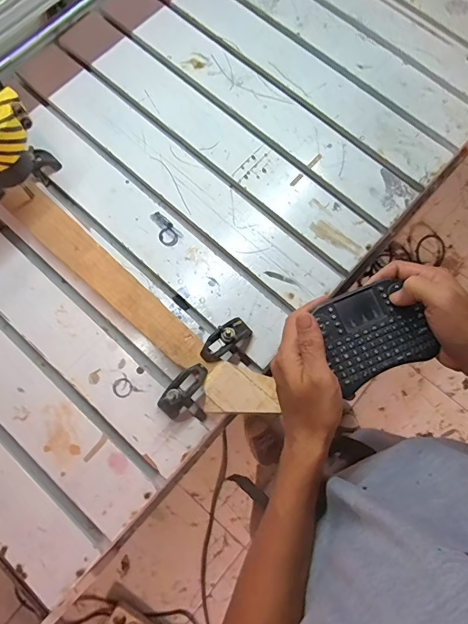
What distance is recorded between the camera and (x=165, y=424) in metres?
0.59

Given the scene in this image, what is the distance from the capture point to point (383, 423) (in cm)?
135.9

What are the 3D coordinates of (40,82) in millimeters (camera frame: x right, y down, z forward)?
(-348, -413, 747)

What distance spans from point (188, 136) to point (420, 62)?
17.68 inches

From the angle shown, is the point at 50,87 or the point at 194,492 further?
the point at 194,492

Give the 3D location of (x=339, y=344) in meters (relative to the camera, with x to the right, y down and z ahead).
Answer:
(0.107, 0.033, 0.420)

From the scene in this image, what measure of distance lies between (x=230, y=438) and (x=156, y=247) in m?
0.86

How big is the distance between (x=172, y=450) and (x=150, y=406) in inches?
2.76

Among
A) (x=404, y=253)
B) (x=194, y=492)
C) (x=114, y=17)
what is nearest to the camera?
(x=114, y=17)

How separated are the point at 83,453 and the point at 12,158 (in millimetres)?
396

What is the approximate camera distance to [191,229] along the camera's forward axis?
674 mm

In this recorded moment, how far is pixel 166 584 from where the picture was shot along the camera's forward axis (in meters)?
1.23

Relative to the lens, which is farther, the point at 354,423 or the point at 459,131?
the point at 354,423

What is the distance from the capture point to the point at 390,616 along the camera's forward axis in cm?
22.3

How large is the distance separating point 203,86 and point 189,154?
143 mm

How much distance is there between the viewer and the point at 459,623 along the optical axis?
19.6cm

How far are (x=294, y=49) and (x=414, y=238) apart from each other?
972 millimetres

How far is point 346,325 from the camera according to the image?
427 mm

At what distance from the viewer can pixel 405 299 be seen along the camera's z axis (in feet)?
1.36

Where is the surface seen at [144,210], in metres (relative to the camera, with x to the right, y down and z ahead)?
(-0.147, -0.166, 0.681)

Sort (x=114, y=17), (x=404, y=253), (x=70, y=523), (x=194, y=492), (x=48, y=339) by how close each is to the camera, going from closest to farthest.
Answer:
(x=70, y=523) → (x=48, y=339) → (x=114, y=17) → (x=194, y=492) → (x=404, y=253)

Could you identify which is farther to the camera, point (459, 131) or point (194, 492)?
point (194, 492)

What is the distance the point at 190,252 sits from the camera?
26.06 inches
